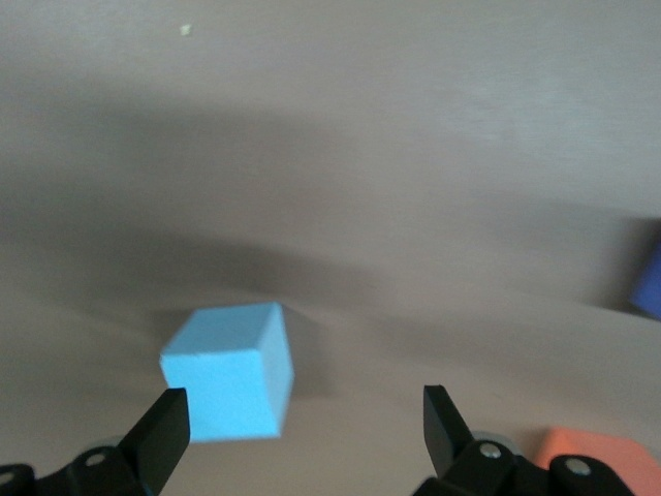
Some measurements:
**If you extend the line from the blue block @ (228, 355) through the orange block @ (632, 462) beyond the orange block @ (632, 462), does it keep heading right or left horizontally?**
Right

**Which of the gripper's sides, left or right, faces the orange block @ (632, 462) from the wrist camera's view?**
Right

**To drag a selection box from the center of the orange block @ (632, 462) to the center of the blue block @ (228, 355) in top-origin pixel coordinates, would the y displacement be negative or positive?**
Negative

**If the items were listed from top to bottom as they appear in the image, would the orange block @ (632, 462) come after the blue block @ (228, 355)?**
Yes

